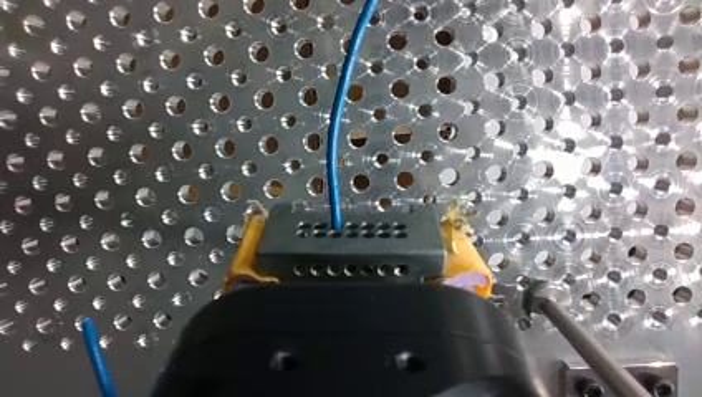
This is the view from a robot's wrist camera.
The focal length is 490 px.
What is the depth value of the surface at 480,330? about 0.078 metres
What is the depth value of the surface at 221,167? about 0.227 metres
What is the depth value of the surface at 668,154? about 0.214 metres
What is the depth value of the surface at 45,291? about 0.242 metres
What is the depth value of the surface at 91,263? about 0.240 metres
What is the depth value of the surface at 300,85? about 0.219 metres
